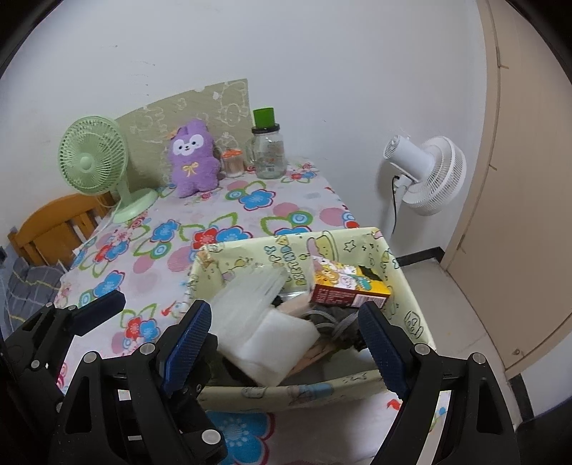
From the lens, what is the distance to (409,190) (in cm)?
63.8

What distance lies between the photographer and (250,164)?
0.659 meters

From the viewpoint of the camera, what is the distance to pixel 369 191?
0.813m

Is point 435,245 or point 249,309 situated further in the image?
point 435,245

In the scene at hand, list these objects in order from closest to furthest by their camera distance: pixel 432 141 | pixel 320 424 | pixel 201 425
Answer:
pixel 201 425 < pixel 320 424 < pixel 432 141

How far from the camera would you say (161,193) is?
603 mm

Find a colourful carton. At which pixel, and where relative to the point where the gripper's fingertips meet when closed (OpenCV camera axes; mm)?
[346, 286], offset (51, -2, 49)

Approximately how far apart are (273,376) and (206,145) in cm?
57.3

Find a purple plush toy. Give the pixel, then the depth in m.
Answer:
(193, 161), 0.516 m

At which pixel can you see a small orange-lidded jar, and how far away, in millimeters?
[232, 163], 581 millimeters

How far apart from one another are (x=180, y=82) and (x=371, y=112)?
0.617m

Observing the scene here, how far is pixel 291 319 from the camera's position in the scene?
18.1 cm

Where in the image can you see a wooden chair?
(53, 225)

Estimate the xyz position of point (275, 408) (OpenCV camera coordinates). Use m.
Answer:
(-0.006, 0.106, 0.115)

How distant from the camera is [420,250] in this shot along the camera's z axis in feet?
3.723

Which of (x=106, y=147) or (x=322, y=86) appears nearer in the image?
(x=106, y=147)

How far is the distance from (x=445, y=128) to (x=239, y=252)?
97.4 cm

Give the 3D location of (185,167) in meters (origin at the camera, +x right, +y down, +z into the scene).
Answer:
(-0.263, -0.205, 0.516)

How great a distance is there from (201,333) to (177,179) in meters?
0.543

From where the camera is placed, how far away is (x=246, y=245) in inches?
8.90

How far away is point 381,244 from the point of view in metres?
0.208

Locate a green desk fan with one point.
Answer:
(96, 161)

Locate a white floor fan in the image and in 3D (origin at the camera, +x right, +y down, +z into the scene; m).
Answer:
[425, 175], at (0.444, -0.218, 0.566)
